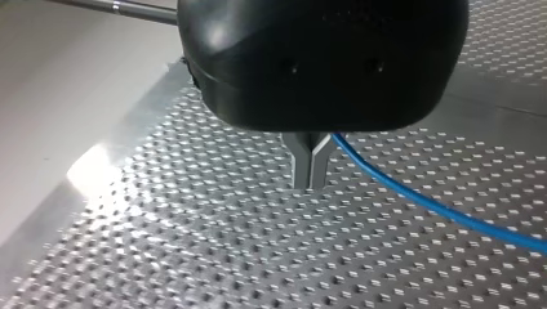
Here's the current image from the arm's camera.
From where this photo was taken, how far away is the surface at (x=256, y=216)?
A: 398 mm
B: 189 mm
A
Judging from the image, how far is the surface at (x=121, y=198) from the surface at (x=516, y=280)?
A: 392 mm
B: 1562 mm
C: 782 mm
D: 3120 mm
A
Figure out the depth difference between the surface at (x=285, y=189) and the closer surface at (x=516, y=280)
A: 132 mm
B: 83 mm
B
